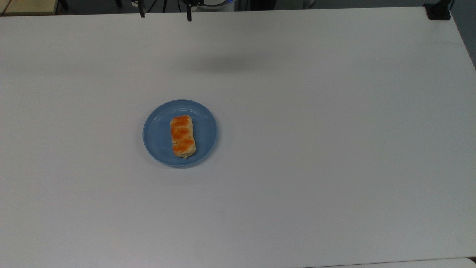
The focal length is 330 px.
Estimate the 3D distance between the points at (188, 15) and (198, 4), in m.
0.037
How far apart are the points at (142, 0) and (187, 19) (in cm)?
9.3
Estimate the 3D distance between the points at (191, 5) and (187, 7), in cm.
1.2
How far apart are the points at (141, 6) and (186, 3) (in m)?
0.091
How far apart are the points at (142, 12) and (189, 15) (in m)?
0.093
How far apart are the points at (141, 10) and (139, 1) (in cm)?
2.1
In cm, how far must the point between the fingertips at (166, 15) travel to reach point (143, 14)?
4.4
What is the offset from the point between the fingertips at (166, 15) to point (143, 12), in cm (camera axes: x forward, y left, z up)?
-1.0, 4.3, 0.4
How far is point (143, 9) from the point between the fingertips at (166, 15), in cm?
4.5
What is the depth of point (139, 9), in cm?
64.2
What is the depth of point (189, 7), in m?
0.633
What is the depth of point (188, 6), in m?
0.631
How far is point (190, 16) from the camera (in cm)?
66.2
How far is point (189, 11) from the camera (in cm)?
64.8
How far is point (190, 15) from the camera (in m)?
0.658
